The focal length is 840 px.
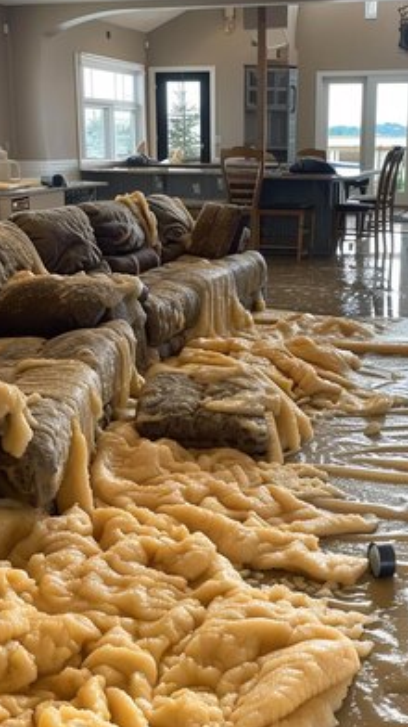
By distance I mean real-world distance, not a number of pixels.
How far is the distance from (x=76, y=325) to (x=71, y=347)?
29cm

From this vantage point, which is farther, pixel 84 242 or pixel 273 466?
pixel 84 242

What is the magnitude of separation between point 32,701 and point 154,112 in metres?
10.9

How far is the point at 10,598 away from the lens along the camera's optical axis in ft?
6.25

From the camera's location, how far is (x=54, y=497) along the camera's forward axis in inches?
93.9

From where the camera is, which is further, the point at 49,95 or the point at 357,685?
the point at 49,95

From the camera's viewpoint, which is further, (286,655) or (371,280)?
(371,280)

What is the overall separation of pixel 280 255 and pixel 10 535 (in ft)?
20.1

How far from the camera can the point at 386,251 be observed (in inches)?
320

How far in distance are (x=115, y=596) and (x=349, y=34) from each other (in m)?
11.5

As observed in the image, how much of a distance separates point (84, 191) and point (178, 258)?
2993 mm

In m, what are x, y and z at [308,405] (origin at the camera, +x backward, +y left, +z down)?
(-3.62, -0.45, 0.18)

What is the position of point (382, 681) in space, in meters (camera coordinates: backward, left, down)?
(-1.85, -0.39, 0.69)

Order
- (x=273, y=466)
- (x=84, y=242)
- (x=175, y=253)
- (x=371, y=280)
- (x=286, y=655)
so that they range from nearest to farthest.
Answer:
(x=286, y=655), (x=273, y=466), (x=84, y=242), (x=175, y=253), (x=371, y=280)

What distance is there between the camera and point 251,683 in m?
1.79

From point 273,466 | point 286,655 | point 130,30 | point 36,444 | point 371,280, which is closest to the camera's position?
point 286,655

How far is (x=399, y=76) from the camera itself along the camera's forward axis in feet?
39.2

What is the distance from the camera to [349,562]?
7.49ft

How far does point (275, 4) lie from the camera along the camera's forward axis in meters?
7.82

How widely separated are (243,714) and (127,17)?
409 inches

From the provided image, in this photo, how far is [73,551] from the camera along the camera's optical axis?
216 centimetres

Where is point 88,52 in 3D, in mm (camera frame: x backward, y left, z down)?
(-9803, 1368, -3665)

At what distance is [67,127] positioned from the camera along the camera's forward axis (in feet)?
30.5
